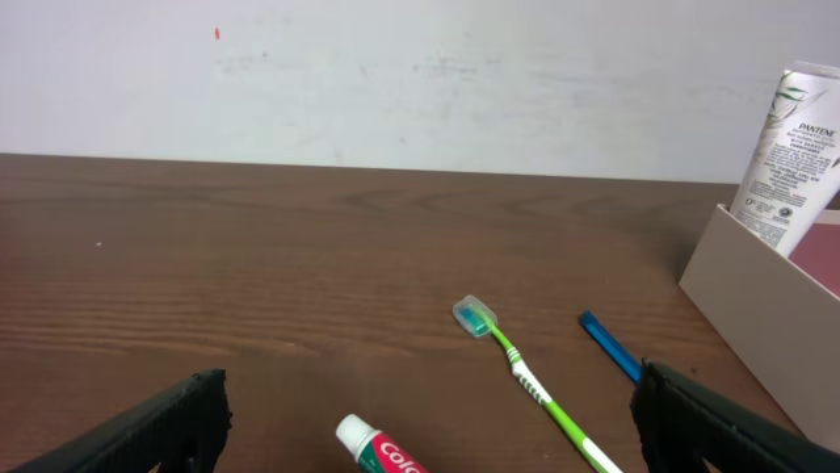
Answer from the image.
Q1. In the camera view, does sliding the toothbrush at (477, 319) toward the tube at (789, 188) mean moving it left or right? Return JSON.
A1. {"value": "right"}

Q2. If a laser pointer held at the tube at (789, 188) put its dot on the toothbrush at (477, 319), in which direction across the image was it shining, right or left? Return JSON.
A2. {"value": "left"}

